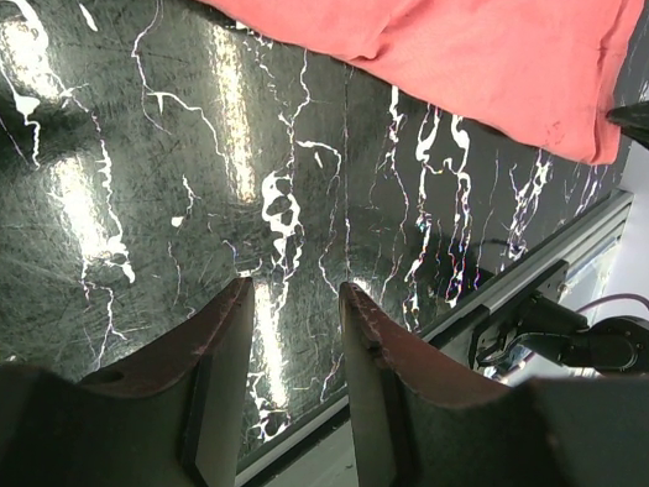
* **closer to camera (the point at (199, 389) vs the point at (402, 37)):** the point at (199, 389)
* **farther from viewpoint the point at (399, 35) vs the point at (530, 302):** the point at (530, 302)
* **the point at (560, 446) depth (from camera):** 3.4cm
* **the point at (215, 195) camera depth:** 24.0cm
